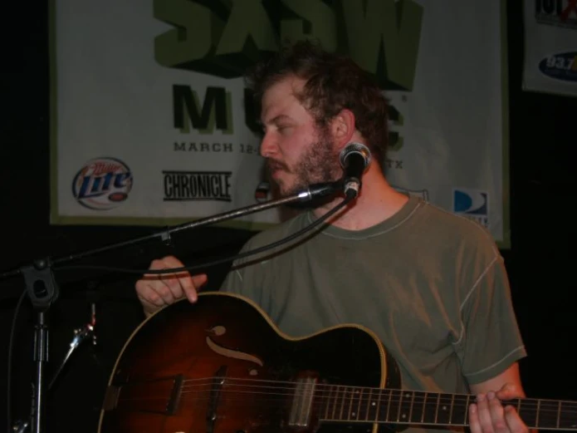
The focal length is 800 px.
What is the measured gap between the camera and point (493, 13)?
174 inches

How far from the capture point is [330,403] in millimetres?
2208

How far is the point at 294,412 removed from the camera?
2242 millimetres

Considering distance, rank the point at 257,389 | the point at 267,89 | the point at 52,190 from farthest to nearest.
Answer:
the point at 52,190
the point at 267,89
the point at 257,389

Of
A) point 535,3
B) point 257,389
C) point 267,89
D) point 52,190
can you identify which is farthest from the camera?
point 535,3

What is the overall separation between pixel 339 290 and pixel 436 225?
0.38 metres

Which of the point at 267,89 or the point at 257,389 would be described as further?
the point at 267,89

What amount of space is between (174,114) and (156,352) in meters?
1.50

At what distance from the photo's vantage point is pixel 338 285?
2.64 metres

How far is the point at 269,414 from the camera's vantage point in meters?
2.28

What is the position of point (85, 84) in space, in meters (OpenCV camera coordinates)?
(-0.89, -0.58, 3.54)

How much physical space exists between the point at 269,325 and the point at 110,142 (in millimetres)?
1513

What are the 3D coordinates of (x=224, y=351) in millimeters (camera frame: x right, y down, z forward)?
(-193, 406, 2431)

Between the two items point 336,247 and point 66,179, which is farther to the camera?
point 66,179

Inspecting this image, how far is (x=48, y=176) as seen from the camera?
351 cm

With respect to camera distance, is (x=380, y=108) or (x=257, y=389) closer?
(x=257, y=389)

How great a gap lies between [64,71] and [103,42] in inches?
8.5

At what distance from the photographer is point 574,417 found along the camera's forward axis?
6.46ft

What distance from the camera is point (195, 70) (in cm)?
375

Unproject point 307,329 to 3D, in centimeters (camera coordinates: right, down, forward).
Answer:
(6, 37, 262)

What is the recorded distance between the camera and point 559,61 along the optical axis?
4597mm

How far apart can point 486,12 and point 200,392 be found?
2931mm

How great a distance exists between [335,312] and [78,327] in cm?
145
